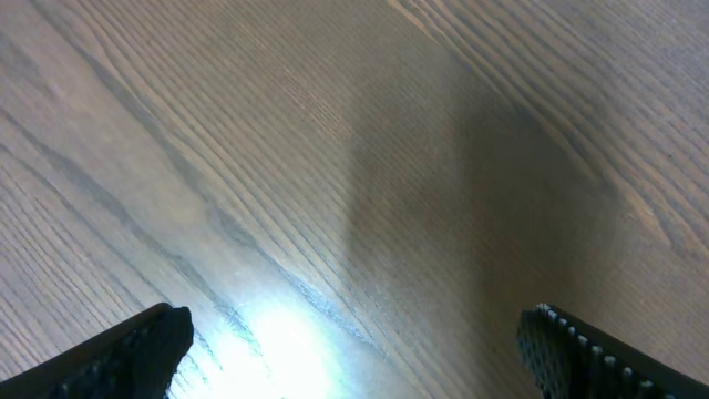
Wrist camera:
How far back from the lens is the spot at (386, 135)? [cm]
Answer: 25.9 cm
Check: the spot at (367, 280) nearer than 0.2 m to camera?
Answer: No
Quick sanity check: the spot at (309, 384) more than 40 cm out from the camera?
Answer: No
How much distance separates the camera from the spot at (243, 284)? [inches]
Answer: 9.6 in
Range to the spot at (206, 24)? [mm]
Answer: 276 mm
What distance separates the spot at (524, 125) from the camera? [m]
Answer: 0.259 m
